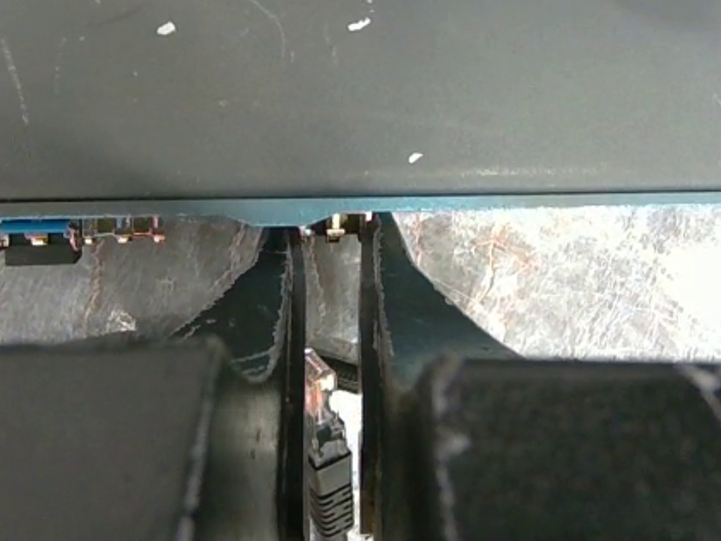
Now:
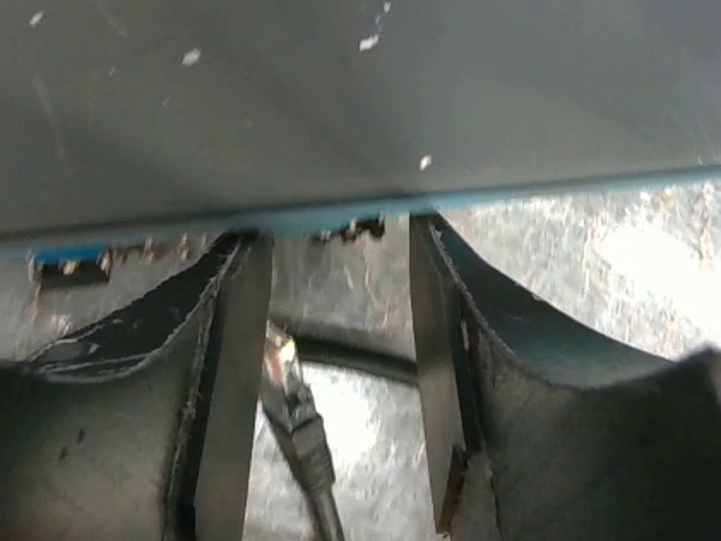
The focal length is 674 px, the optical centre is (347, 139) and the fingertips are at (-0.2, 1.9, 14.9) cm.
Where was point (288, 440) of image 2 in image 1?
[314, 476]
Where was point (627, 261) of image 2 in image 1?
[700, 304]
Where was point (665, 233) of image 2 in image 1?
out of view
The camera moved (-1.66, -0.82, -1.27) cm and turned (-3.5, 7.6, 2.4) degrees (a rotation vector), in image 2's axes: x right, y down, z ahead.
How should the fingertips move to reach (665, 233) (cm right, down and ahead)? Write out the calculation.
Match in image 1: out of view, so can't triangulate
Estimated depth ≈ 19.8 cm
Right of the camera = (x − centre x) × depth ÷ focal length = (665 − 347) × 19.8 ÷ 674 = 9.3 cm
Down from the camera = (y − centre y) × depth ÷ focal length = (233 − 139) × 19.8 ÷ 674 = 2.8 cm
Offset = (right, down, depth) − fingertips = (9.3, 2.8, 19.8) − (-0.2, 1.9, 14.9) = (9.5, 0.9, 4.9) cm
Between the fingers? no
